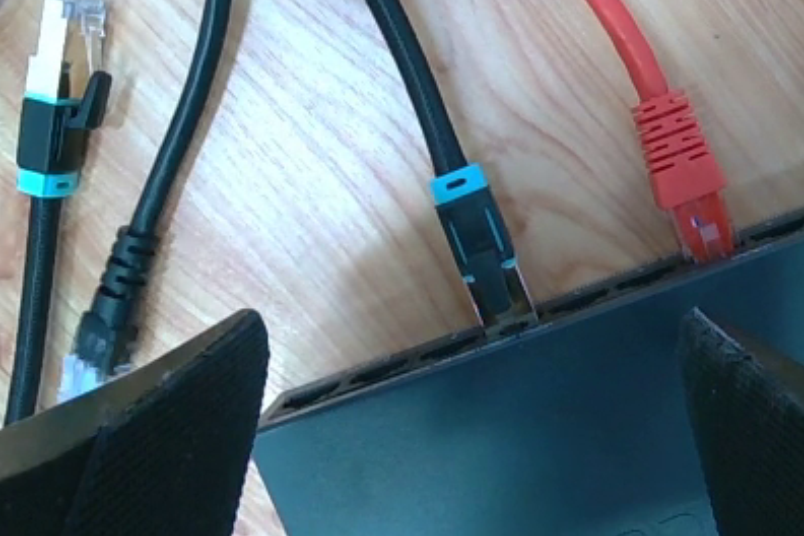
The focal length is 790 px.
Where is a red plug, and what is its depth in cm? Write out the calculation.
Location: (687, 177)
Edges: (659, 95), (713, 259)
Size in pixels = sqrt((713 - 659)**2 + (259 - 95)**2) = 173 px
True size ~ 3.4 cm
Depth = focal length * true size / size in pixels = 790 * 3.4 / 173 = 15.5 cm
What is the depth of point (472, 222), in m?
0.158
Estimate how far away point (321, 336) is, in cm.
18.1
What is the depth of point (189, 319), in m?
0.182
